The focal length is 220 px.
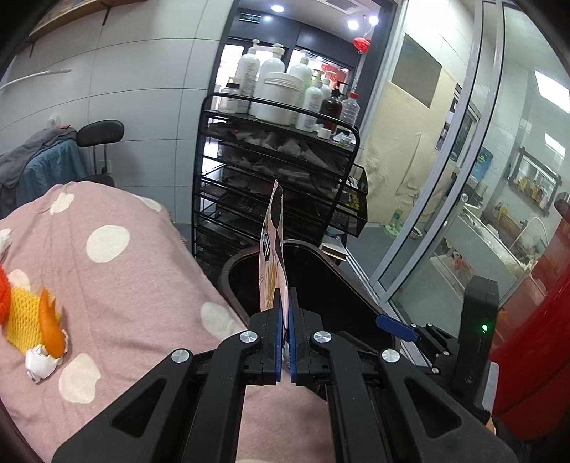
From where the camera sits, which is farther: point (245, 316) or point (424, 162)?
point (424, 162)

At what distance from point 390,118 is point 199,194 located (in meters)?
1.430

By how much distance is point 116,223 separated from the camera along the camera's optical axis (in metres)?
0.245

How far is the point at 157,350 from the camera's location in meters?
0.147

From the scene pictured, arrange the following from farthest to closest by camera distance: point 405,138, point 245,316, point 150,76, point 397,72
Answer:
point 405,138 → point 397,72 → point 150,76 → point 245,316

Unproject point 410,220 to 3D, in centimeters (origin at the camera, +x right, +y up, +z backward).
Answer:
(66.7, 9.9, -103.6)

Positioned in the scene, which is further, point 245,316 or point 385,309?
point 385,309

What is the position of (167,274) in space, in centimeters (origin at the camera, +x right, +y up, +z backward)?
(-13.6, -4.0, -22.2)

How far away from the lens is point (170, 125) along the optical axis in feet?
3.132

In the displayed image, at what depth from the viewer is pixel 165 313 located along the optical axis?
18.0cm

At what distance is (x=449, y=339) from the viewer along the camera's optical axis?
6.39 inches

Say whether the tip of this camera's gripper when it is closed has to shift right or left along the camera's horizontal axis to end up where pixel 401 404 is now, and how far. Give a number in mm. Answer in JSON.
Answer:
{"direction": "right", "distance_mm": 33}

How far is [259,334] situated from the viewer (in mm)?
83

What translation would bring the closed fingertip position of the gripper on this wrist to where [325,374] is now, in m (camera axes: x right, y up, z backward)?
(0.014, -0.012, 0.067)

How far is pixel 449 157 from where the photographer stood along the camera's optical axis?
79.0cm

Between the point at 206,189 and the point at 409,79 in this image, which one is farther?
the point at 409,79

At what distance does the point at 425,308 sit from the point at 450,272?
251 millimetres

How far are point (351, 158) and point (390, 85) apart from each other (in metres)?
1.214

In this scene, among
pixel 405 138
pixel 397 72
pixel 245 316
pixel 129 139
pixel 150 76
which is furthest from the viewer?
pixel 405 138

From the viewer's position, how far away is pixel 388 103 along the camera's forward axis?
121.8cm

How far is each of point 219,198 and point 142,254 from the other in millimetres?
536

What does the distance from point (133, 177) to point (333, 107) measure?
1.161 metres

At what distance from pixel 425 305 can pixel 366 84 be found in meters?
1.443

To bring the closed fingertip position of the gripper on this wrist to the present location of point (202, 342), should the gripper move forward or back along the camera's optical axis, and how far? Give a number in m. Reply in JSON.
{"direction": "forward", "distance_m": 0.040}

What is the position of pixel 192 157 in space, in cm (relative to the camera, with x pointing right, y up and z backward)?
(-54.3, 47.4, -112.3)

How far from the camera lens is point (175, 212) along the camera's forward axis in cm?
130.4

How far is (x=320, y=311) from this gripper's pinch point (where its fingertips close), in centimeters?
34.6
